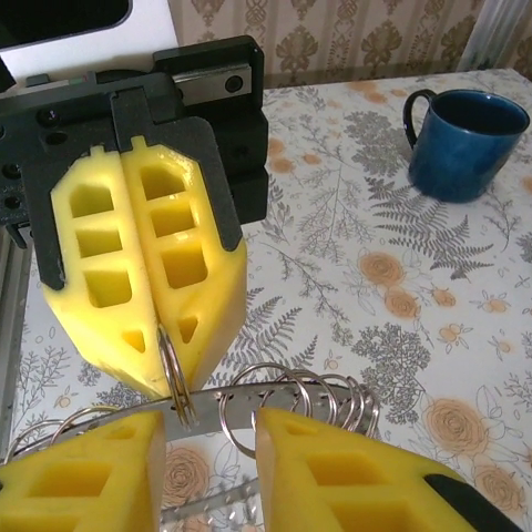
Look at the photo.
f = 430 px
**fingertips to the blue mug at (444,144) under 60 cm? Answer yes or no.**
Yes.

